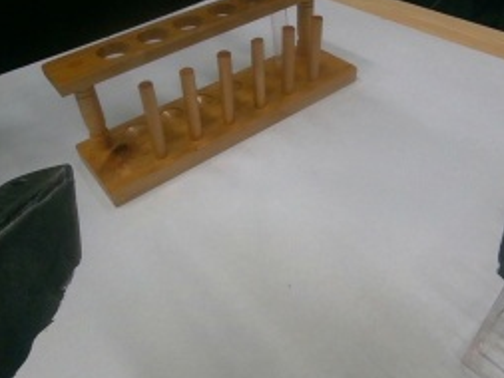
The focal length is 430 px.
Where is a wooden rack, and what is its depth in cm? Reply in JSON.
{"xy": [134, 154], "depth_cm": 31.8}
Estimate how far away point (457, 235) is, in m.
0.261
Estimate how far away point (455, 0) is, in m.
1.459
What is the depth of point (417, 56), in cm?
42.4
